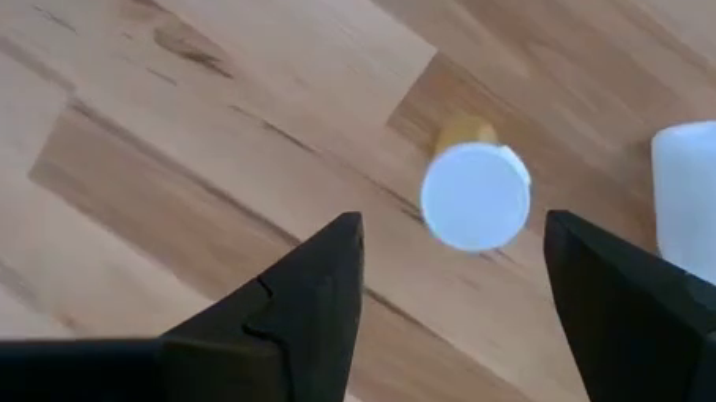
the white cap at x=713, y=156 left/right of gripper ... Right.
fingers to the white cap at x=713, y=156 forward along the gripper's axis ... 1.8 in.
